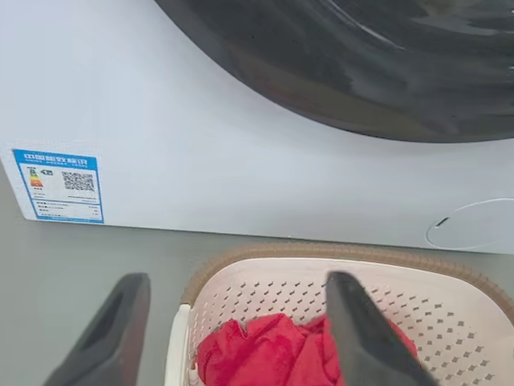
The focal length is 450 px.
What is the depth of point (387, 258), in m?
0.401
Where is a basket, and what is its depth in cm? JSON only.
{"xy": [457, 315], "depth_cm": 42.3}
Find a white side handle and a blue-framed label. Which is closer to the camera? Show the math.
White side handle: at (176, 352), depth ~ 31.8 cm
Blue-framed label: at (60, 175), depth ~ 43.9 cm
Compare the depths: 31.8 < 43.9
Closer to the camera: white side handle
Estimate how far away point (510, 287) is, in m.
0.603
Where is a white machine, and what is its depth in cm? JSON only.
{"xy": [140, 141], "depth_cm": 39.3}
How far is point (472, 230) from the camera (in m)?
0.537
